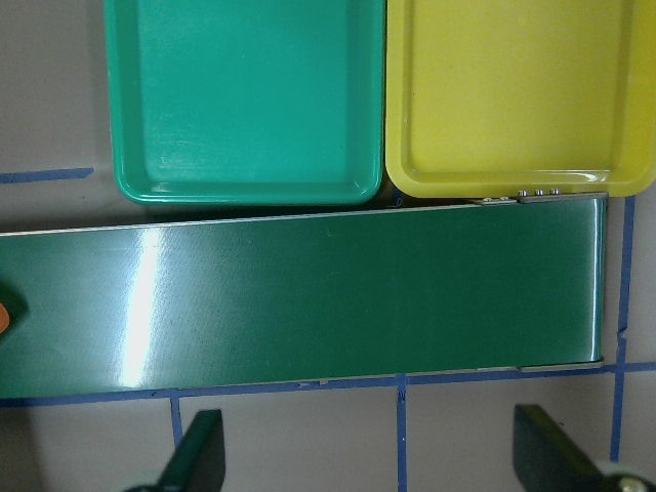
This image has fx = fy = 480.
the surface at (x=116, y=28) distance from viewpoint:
42.9 cm.
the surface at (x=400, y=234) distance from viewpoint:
41.5 cm.
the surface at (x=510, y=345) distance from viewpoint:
43.0 cm.
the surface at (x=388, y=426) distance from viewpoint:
51.7 cm.
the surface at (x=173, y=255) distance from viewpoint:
41.7 cm.
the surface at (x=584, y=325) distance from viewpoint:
42.7 cm.
